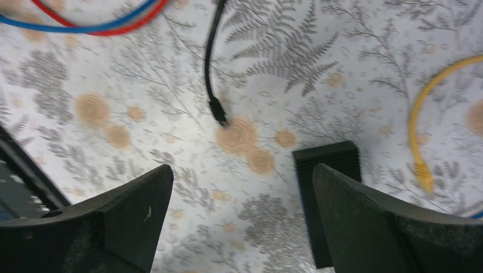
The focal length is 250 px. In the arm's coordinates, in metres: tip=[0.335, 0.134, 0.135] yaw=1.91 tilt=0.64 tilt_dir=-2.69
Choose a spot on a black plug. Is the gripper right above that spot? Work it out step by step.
Black plug: pixel (219, 113)
Where the gripper would land: (253, 128)
Offset right in the picture ≈ -0.037 m
Offset up in the picture ≈ 0.017 m
Picture right, in the arm's axes = (cos(yaw), sin(yaw)) = (cos(1.91), sin(1.91)) = (-0.333, 0.943)
Picture up, in the arm's axes = (-sin(yaw), cos(yaw)) = (-0.943, -0.333)
Move = offset right · picture right + offset up · picture up = -0.037 · (-0.333, 0.943) + 0.017 · (-0.943, -0.333) = (-0.004, -0.041) m
Goal = tip + move = (0.335, 0.134) + (-0.004, -0.041) = (0.331, 0.093) m
Distance to move = √((-0.004)² + (-0.041)²) = 0.041 m
Lined up (within 0.02 m)? 0.041 ≥ 0.02, so no
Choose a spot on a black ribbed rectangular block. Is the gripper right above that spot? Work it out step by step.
Black ribbed rectangular block: pixel (338, 154)
Where the gripper would land: (253, 128)
Offset right in the picture ≈ 0.088 m
Offset up in the picture ≈ -0.022 m
Picture right, in the arm's axes = (cos(yaw), sin(yaw)) = (cos(1.91), sin(1.91)) = (-0.333, 0.943)
Picture up, in the arm's axes = (-sin(yaw), cos(yaw)) = (-0.943, -0.333)
Move = offset right · picture right + offset up · picture up = 0.088 · (-0.333, 0.943) + (-0.022) · (-0.943, -0.333) = (-0.009, 0.090) m
Goal = tip + move = (0.335, 0.134) + (-0.009, 0.090) = (0.326, 0.224) m
Distance to move = √((-0.009)² + 0.090²) = 0.090 m
Lined up (within 0.02 m)? 0.090 ≥ 0.02, so no
